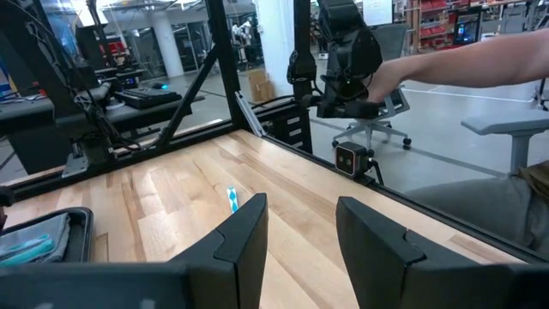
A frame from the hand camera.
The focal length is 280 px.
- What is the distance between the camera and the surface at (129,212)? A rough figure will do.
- 0.46 metres
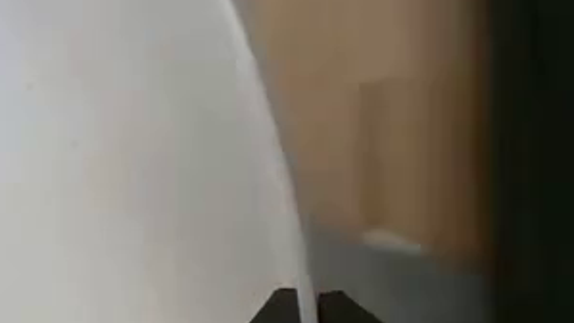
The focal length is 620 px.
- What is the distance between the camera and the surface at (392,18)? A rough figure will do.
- 0.25 metres
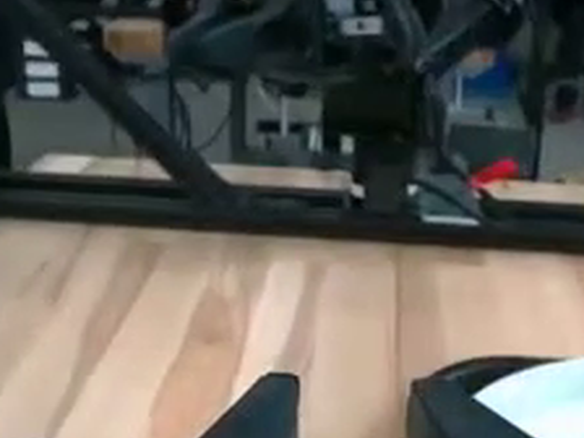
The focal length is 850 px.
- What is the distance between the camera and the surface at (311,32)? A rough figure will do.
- 0.52 metres
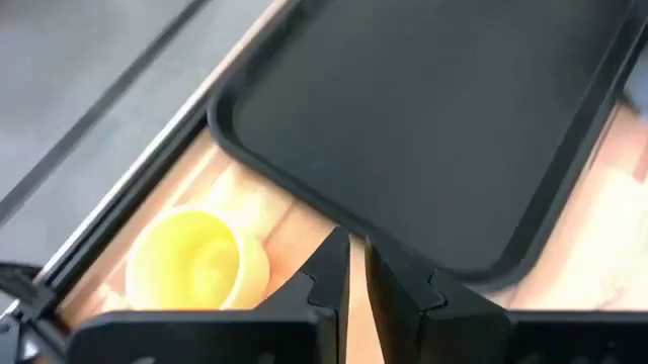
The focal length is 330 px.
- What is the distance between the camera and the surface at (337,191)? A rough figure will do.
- 0.34 metres
